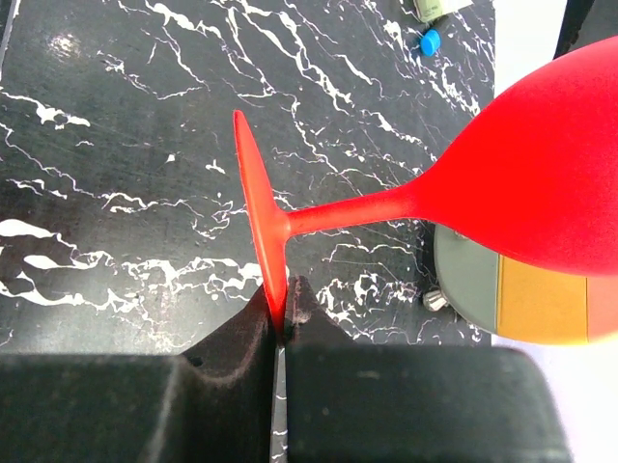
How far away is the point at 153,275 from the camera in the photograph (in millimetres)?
258

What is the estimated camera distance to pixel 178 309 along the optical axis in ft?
0.883

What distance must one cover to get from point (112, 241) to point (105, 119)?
0.236 ft

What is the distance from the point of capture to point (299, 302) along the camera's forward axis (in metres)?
0.113

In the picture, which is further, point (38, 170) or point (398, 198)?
point (38, 170)

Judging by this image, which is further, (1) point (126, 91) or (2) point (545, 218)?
(1) point (126, 91)

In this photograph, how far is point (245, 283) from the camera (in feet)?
1.024

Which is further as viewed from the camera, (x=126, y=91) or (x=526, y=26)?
(x=526, y=26)

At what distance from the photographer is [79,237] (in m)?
0.228

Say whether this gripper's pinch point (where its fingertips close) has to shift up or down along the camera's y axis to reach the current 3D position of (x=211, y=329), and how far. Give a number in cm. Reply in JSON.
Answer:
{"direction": "down", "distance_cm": 4.8}

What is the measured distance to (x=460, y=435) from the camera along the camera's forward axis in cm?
2.9

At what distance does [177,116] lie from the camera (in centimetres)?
27.8

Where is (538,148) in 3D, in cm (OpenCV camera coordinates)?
(6.4, -2.3, 11.6)

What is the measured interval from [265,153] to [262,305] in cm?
23.9

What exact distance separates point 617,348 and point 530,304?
11.70 inches

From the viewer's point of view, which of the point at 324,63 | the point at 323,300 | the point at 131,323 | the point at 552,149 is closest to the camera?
the point at 552,149

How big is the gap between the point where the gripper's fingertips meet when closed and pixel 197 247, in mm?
150

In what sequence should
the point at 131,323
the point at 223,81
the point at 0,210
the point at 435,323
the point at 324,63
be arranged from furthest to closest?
the point at 435,323 > the point at 324,63 > the point at 223,81 > the point at 131,323 > the point at 0,210

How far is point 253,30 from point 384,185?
0.704ft

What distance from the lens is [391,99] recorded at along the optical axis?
1.610 ft

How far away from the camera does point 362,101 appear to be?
44.4 cm

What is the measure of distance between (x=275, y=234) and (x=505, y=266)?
1.281 ft

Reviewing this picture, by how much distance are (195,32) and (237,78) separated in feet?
0.141

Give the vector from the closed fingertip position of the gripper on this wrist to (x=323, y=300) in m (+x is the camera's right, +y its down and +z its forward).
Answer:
(0.021, 0.043, 0.227)

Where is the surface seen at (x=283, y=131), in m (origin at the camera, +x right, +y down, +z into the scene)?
(-0.022, -0.084, 0.352)

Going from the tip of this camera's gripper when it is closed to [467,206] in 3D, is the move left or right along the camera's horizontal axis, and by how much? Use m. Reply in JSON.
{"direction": "right", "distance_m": 0.058}

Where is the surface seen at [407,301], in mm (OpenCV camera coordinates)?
(115, 82, 489)
